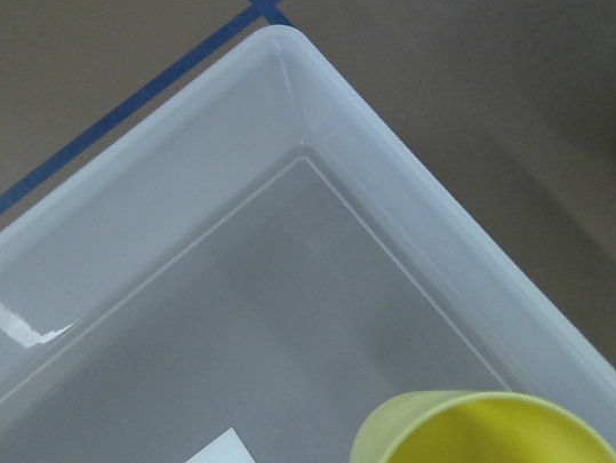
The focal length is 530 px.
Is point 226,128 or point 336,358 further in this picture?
point 336,358

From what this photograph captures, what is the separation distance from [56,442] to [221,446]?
0.283 feet

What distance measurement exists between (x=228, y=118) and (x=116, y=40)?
138mm

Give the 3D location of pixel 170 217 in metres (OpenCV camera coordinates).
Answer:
(-0.070, -0.007, 0.275)

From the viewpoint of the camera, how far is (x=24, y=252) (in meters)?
0.209

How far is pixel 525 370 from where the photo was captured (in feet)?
0.821

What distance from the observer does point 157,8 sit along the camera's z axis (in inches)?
12.73

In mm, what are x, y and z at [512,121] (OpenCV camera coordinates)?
(112, -60, 287)

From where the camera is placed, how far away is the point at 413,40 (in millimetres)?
303

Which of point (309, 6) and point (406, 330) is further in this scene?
point (309, 6)

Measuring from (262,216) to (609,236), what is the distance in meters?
0.182

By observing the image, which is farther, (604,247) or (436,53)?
(436,53)

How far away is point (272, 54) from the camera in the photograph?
0.701ft

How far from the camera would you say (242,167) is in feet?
0.919

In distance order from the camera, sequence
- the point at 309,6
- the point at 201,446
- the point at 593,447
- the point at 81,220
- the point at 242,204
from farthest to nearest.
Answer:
the point at 309,6
the point at 242,204
the point at 201,446
the point at 81,220
the point at 593,447

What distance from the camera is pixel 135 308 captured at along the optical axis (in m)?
0.288

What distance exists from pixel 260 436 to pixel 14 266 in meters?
0.139

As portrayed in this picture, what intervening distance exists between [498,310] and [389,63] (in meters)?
0.154

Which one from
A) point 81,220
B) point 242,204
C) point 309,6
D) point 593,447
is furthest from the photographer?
point 309,6

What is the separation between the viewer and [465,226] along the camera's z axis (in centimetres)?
19.0

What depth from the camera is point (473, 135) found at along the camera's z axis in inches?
11.33

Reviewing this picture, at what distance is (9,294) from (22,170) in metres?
0.113

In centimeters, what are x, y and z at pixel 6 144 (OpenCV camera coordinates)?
(-17.7, -5.1, 31.5)
